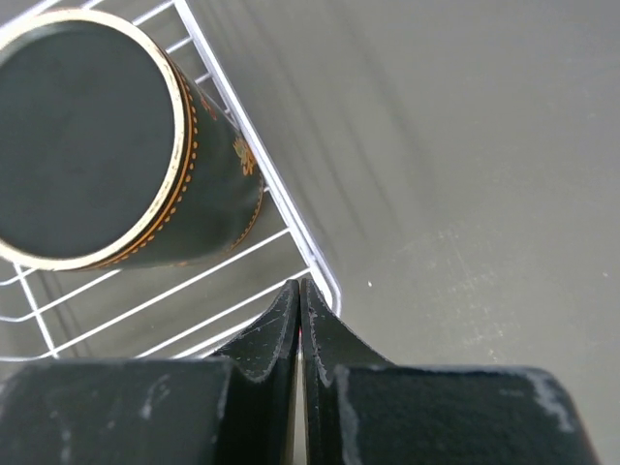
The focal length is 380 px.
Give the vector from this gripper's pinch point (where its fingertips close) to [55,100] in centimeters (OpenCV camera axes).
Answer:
(-9.7, -7.4, 0.0)

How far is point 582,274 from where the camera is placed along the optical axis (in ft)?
0.80

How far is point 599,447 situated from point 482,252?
0.14m

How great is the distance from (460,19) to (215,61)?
0.565ft

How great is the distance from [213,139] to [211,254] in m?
0.09

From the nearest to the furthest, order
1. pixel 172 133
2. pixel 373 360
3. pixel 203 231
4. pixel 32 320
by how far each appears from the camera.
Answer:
pixel 373 360
pixel 172 133
pixel 203 231
pixel 32 320

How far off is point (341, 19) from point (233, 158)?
14.2 centimetres

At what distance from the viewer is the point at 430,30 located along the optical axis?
0.26 m

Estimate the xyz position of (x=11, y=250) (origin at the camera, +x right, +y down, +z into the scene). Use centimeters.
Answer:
(-11.8, 0.6, 14.8)

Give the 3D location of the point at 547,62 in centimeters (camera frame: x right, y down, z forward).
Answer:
(15.6, -11.4, 24.6)

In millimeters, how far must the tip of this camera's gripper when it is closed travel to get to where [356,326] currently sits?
126

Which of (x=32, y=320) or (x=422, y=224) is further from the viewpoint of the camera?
(x=32, y=320)

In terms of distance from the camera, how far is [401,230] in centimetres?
25.8

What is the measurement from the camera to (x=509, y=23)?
24.9cm

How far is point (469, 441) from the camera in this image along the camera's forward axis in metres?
0.03

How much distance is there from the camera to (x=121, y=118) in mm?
147

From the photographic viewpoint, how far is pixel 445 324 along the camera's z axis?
254 millimetres

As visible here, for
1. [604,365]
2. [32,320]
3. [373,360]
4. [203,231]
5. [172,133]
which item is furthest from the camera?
[32,320]

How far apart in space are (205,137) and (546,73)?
0.23 m

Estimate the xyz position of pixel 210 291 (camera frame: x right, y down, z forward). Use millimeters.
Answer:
(-72, 40, 275)

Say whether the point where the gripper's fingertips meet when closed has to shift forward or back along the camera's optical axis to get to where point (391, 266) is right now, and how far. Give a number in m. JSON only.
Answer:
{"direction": "forward", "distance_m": 0.110}

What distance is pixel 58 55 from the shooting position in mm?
148

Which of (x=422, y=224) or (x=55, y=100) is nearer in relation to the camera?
(x=55, y=100)

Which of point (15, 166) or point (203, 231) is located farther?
point (203, 231)

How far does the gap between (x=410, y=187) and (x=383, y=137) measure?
0.04 m

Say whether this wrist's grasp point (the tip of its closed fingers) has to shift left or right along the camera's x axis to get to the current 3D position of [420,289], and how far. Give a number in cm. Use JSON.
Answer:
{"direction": "right", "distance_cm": 7.9}

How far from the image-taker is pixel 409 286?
0.844ft
